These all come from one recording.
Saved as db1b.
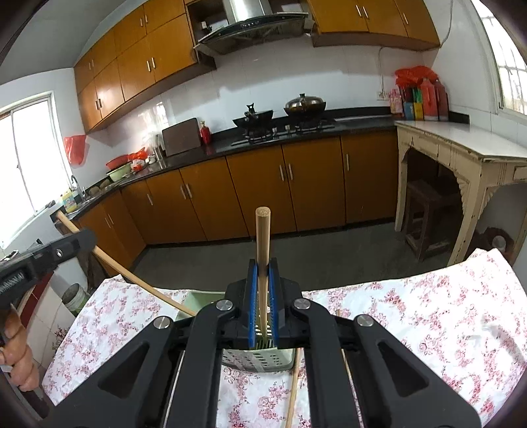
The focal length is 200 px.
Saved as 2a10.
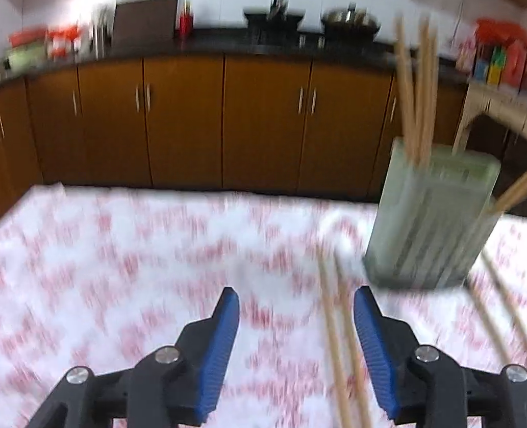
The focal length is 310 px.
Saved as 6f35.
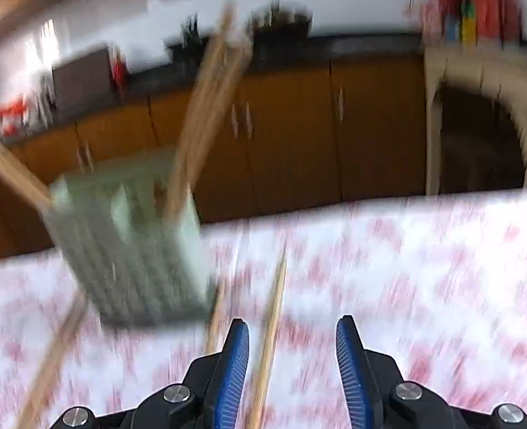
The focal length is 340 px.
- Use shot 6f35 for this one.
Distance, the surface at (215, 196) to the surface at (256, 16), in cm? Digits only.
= 86
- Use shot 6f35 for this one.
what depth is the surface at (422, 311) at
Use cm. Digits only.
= 27
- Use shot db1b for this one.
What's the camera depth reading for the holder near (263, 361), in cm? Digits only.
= 23
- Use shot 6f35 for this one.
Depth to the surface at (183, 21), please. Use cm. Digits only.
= 168
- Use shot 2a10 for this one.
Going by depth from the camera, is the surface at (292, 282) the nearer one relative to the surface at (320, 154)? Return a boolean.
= True
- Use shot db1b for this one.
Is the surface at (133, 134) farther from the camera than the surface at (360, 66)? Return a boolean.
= True
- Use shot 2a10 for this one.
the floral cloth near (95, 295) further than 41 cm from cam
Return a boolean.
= False
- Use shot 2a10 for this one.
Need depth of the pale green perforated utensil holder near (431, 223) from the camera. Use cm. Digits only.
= 26
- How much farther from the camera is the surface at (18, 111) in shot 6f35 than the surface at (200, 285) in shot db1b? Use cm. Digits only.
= 45
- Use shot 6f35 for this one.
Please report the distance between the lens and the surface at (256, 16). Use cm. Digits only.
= 140
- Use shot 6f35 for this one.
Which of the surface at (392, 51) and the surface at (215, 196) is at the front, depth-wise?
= surface at (392, 51)
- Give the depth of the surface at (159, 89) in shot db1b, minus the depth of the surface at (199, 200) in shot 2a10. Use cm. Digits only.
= 102
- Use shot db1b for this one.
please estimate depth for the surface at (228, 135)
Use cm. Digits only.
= 178
